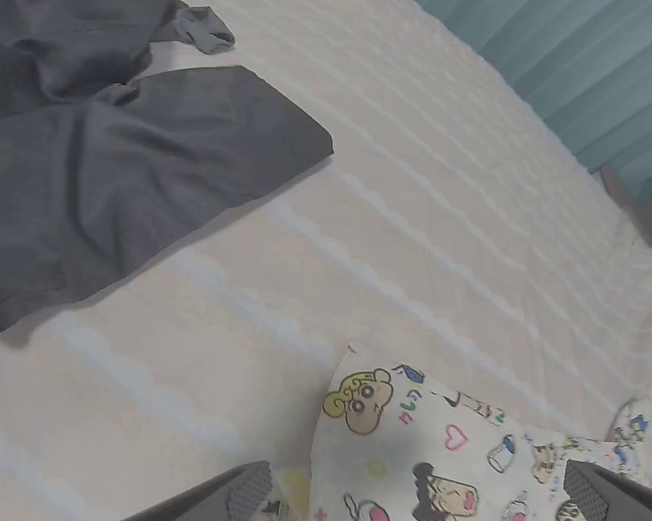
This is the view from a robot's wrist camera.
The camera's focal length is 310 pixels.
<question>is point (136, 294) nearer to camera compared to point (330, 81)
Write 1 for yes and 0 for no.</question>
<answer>1</answer>
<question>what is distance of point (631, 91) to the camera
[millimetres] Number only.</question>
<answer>780</answer>
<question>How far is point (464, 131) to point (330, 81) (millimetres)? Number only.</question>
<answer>239</answer>
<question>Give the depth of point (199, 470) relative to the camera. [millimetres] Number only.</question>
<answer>147</answer>
